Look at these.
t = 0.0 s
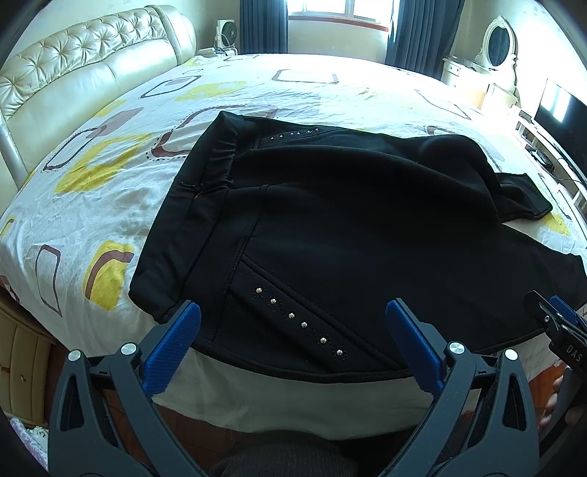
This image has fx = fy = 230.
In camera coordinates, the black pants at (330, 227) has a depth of 22.5 centimetres.
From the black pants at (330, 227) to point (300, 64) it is 93.1 centimetres.
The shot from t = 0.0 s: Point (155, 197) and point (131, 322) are 15.6 centimetres apart.
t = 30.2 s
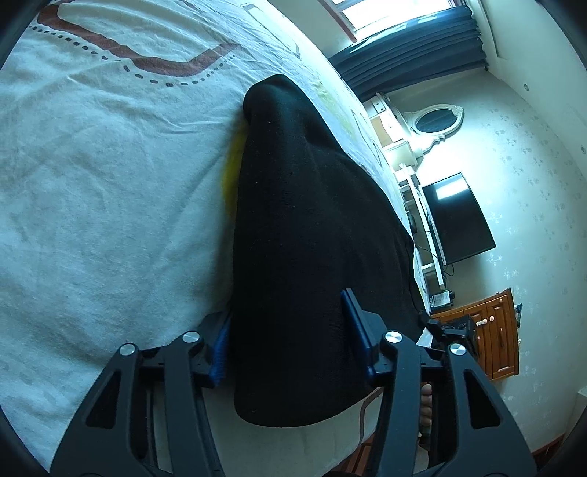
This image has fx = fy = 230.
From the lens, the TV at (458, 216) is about 151.6 centimetres away.
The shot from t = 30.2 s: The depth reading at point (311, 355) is 9.4 centimetres.
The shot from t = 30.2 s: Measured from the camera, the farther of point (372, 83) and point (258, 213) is point (372, 83).
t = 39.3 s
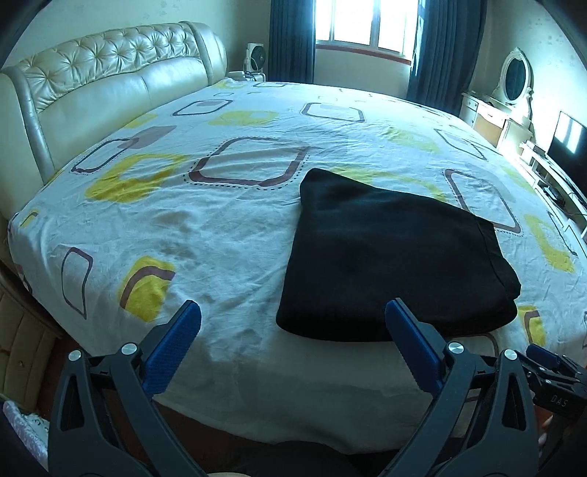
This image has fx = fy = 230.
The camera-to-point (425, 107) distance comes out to 110.3 centimetres.
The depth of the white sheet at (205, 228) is 28.1 centimetres.
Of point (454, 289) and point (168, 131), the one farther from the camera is point (168, 131).
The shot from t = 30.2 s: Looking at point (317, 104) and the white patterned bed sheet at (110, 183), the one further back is point (317, 104).
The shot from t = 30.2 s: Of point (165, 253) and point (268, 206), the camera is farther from point (268, 206).
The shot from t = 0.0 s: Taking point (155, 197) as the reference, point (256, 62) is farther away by 60.1 centimetres.
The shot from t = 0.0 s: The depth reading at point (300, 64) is 78.1 centimetres.
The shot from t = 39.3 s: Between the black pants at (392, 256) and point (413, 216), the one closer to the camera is the black pants at (392, 256).
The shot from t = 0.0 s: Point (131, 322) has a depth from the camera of 15.5 centimetres.
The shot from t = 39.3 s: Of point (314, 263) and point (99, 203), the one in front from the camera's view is point (314, 263).
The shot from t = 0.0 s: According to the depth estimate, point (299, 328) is 16.5 centimetres from the camera.
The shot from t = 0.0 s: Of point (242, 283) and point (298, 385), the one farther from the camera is point (242, 283).
